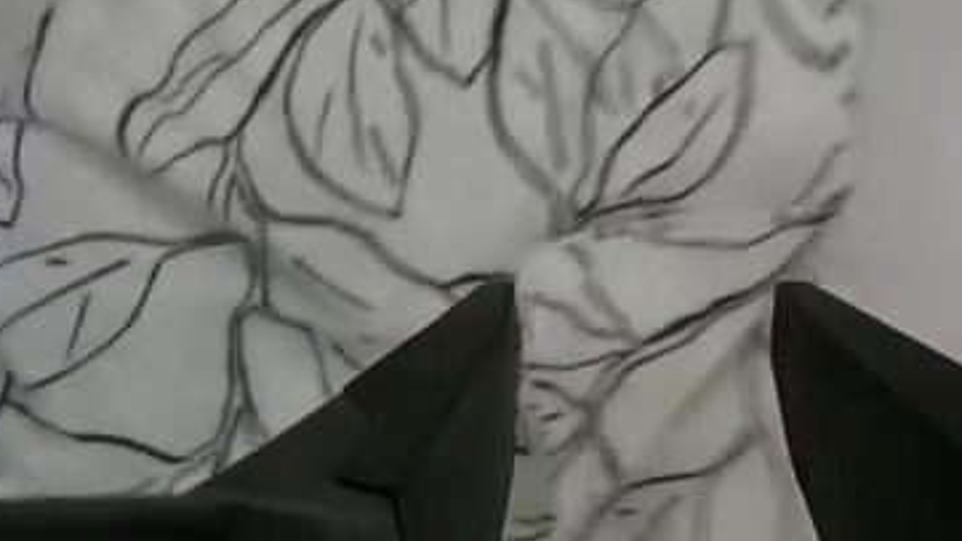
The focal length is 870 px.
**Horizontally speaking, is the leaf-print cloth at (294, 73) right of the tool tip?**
No

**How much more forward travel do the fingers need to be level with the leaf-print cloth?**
2.9 inches

